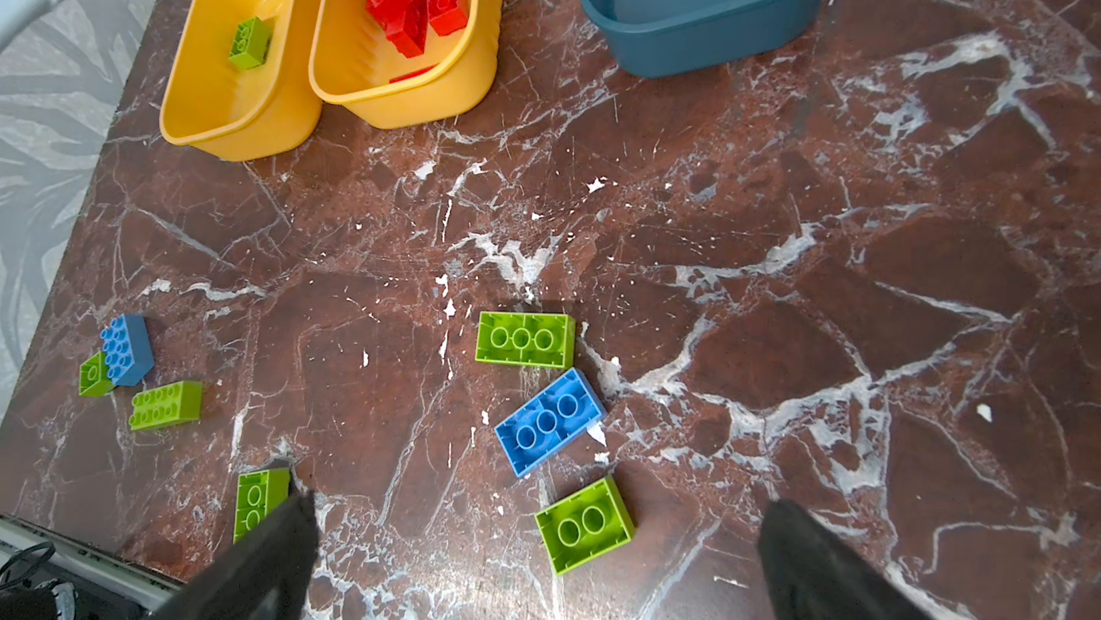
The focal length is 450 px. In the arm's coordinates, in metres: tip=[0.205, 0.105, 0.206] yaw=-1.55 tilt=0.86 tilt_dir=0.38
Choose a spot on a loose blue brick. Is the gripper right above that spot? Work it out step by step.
Loose blue brick: at (549, 420)
Spot straight below the gripper: (653, 456)
Error right in the picture: about -0.061 m
Error up in the picture: about 0.019 m
Picture right, in the arm's axes = (cos(yaw), sin(yaw)) = (cos(-1.55), sin(-1.55)) = (0.021, -1.000)
Picture up, in the arm's axes = (-sin(yaw), cos(yaw)) = (1.000, 0.021)
Move = error right * picture right + error up * picture up = -0.061 * (0.021, -1.000) + 0.019 * (1.000, 0.021) = (0.018, 0.061) m
Target = tip + move = (0.205, 0.105) + (0.018, 0.061) = (0.223, 0.166) m
Distance to move = sqrt(0.018^2 + 0.061^2) = 0.064 m
Lined up (within 0.02 m)? 0.064 >= 0.02, so no
